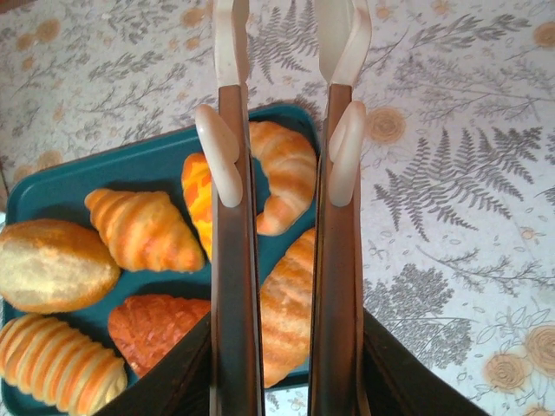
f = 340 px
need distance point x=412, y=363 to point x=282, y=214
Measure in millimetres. 247 millimetres
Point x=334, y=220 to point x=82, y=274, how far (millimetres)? 324 millimetres
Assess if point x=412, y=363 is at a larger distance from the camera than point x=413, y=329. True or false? false
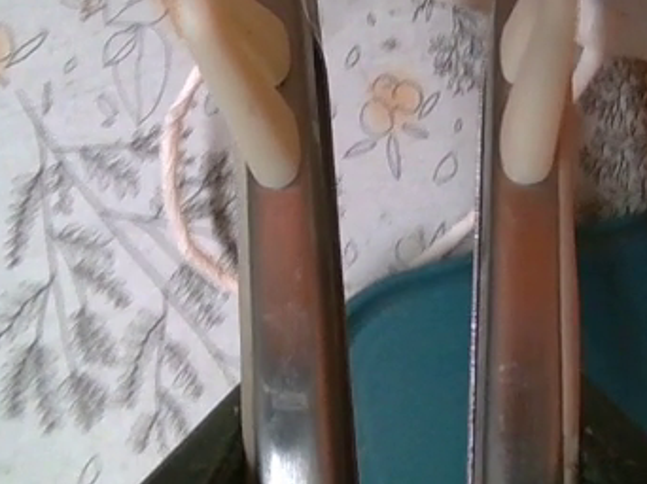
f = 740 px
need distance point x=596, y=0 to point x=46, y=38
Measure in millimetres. 144 millimetres
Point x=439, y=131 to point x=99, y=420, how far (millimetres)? 118 millimetres
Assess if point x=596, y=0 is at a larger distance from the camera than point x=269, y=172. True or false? true
